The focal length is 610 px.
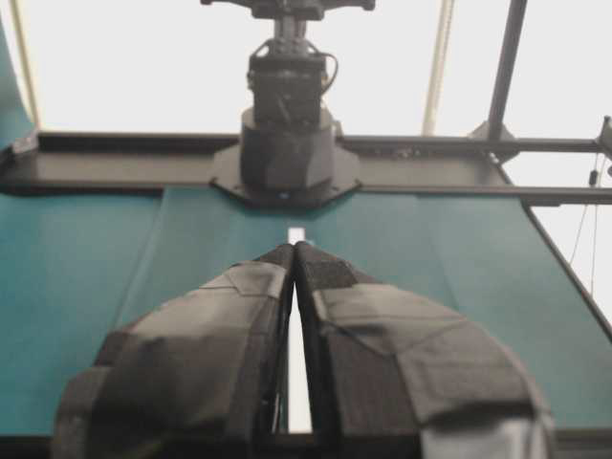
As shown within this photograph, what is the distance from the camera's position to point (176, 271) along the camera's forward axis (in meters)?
0.623

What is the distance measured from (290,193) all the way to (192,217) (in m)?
0.119

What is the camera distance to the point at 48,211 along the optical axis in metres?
0.734

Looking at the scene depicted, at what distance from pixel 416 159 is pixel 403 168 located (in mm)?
40

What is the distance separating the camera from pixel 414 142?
2.872 feet

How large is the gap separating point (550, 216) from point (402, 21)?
20.90 inches

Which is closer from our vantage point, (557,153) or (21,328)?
(21,328)

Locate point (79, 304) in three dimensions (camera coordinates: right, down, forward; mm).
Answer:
(-204, 75, 579)

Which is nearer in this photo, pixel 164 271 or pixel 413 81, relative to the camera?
pixel 164 271

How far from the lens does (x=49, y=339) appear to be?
0.537 m

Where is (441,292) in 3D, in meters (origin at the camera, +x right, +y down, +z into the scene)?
(0.144, 0.065, 0.595)

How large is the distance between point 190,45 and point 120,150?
365 millimetres

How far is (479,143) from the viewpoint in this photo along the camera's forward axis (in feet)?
2.879

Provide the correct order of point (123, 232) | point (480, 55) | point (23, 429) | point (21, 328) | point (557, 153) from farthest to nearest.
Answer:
point (480, 55)
point (557, 153)
point (123, 232)
point (21, 328)
point (23, 429)

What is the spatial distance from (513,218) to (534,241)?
0.051 m

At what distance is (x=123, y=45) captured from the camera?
3.729 ft

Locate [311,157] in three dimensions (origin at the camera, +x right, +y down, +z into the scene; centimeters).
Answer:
(2.1, -8.2, 72.2)

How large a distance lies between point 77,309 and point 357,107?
786mm

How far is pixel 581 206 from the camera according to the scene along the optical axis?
787 millimetres

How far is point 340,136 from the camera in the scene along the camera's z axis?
0.876 metres

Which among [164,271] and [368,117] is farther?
[368,117]

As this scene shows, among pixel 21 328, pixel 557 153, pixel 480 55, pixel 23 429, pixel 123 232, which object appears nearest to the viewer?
pixel 23 429

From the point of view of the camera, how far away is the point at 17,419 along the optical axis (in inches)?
18.10
